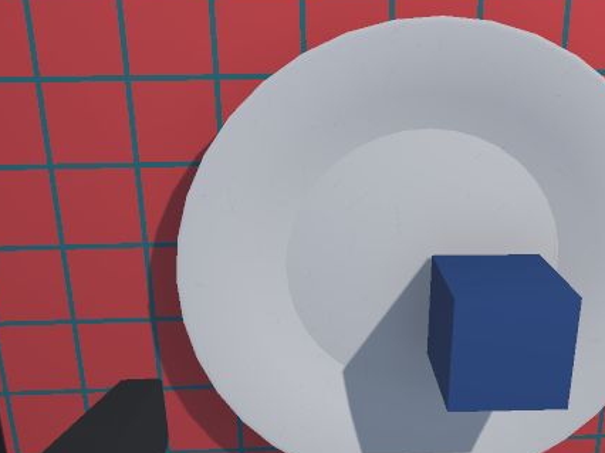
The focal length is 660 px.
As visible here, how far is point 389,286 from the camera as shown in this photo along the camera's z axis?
14.52 inches

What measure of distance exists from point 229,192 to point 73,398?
0.539ft

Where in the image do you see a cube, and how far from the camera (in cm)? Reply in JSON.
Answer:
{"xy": [502, 333], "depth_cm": 30.7}

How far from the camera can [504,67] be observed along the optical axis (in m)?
0.319

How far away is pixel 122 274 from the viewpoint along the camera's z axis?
1.224 ft

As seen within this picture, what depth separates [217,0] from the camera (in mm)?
329

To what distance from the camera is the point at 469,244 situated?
361mm

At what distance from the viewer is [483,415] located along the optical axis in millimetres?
384

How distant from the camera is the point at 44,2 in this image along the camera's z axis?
1.086ft

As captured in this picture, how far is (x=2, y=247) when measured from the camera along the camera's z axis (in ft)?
1.211

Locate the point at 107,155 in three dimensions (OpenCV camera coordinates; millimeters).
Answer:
(-102, -37, 353)

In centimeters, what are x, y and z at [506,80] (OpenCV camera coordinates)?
(10.2, -7.3, 32.3)

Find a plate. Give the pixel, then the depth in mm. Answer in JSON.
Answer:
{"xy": [368, 220], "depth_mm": 358}
